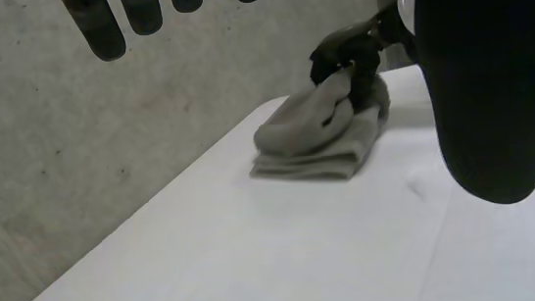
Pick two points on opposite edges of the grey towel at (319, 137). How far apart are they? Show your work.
True size: about 11.6 cm
Endpoints: (319, 95), (319, 178)
Size in the image = 178 - 95 = 83 px
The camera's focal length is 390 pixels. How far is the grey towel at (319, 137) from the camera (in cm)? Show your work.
Depth = focal length * true size / size in the image = 390 * 11.6 / 83 = 54.5 cm
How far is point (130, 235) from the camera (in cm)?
62.9
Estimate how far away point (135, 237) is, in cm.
61.0
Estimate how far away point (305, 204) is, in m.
0.47
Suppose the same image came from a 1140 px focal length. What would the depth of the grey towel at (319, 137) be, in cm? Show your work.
Depth = focal length * true size / size in the image = 1140 * 11.6 / 83 = 159.3 cm
